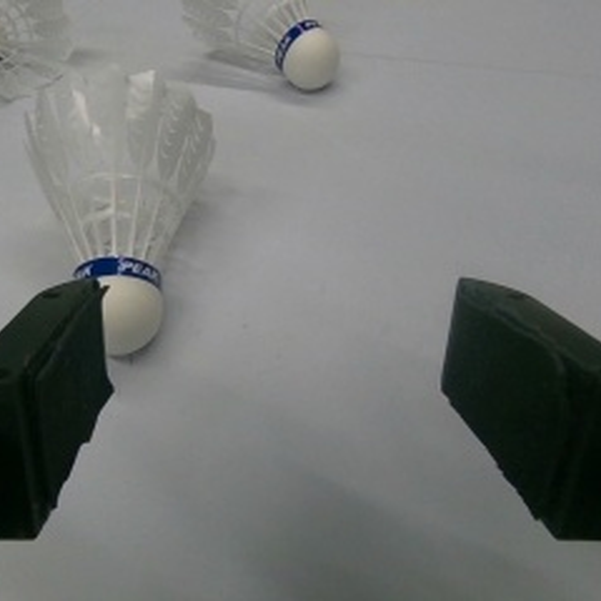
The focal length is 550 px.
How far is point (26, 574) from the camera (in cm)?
12.3
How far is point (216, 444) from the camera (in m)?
0.139
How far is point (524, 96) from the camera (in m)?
0.226
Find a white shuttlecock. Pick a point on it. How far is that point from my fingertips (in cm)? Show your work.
Where the fingertips would meet: pixel (275, 332), depth ≈ 11.2 cm
White shuttlecock: pixel (121, 136), depth ≈ 15.9 cm
Ahead = object depth − fingertip depth = 15.9 − 11.2 = 4.7 cm
Right of the fingertips ≈ -4.1 cm
Down from the fingertips ≈ -5.4 cm
Total distance = √(ahead² + right² + down²) = √(4.7² + (-4.1)² + (-5.4)²) = 8.2 cm
